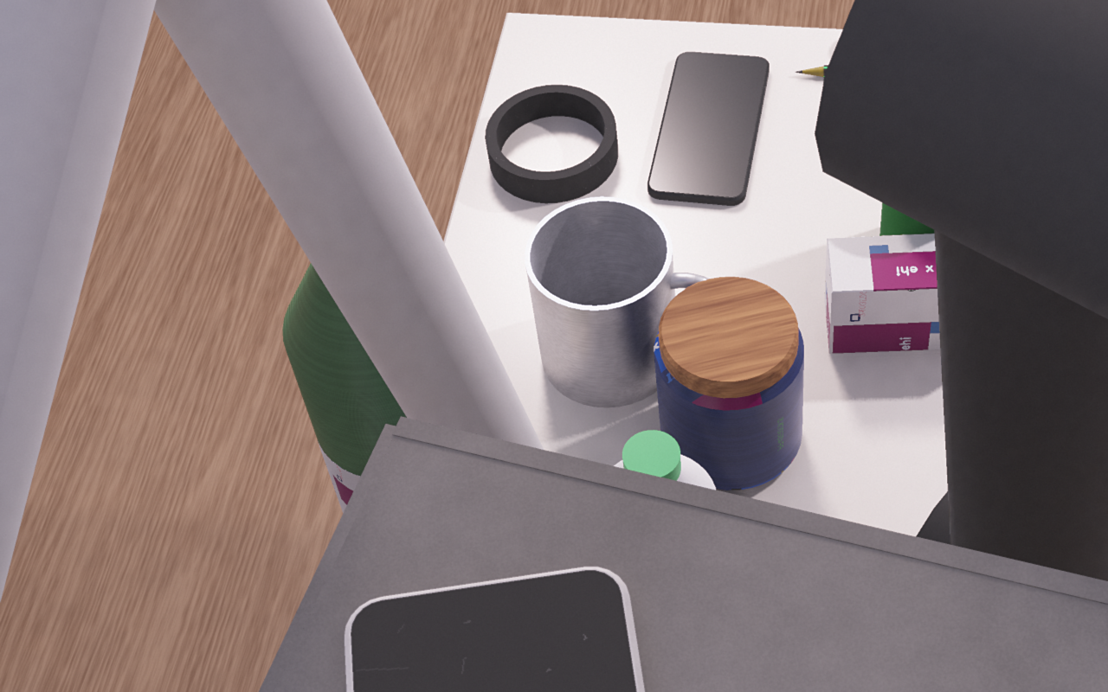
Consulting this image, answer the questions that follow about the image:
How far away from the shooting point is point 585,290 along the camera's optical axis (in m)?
1.174

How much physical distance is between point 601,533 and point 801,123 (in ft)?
2.683

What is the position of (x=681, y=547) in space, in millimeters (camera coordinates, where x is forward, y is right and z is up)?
(489, 35, -55)

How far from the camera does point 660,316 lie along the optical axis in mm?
1089

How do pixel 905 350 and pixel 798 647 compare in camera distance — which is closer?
pixel 798 647

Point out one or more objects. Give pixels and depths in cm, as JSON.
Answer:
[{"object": "mug", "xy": [598, 272], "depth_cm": 116.4}]

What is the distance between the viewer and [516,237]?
1229 mm

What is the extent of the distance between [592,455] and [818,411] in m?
0.143

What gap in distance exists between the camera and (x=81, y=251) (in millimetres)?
474

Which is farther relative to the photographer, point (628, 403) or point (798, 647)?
point (628, 403)

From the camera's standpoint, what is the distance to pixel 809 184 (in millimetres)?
1233

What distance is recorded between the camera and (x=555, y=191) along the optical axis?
4.052 feet

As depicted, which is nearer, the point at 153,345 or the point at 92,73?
the point at 92,73

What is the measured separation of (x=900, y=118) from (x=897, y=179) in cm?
2.1

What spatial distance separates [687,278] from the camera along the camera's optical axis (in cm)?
108.1

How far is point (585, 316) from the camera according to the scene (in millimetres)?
1063

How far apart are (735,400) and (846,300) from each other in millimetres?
128

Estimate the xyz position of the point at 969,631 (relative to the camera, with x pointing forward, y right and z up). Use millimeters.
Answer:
(465, 107, -74)
